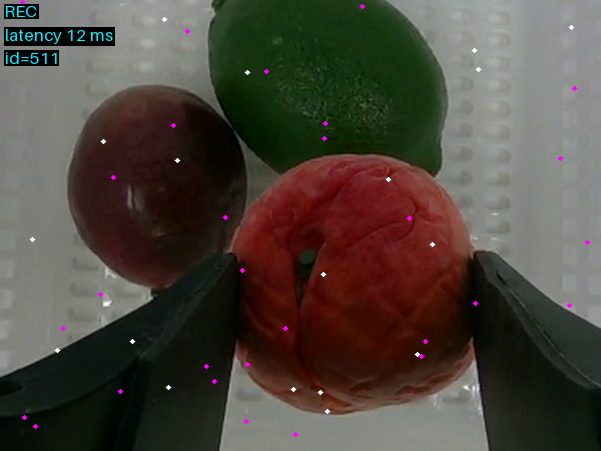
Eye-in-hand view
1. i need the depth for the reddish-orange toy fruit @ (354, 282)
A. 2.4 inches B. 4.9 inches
B.
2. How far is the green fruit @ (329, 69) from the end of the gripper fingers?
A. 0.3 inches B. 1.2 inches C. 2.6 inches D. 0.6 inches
C.
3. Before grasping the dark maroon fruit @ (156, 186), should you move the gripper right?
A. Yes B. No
B.
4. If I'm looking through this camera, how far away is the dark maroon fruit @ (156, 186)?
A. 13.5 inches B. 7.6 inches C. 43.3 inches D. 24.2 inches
B.
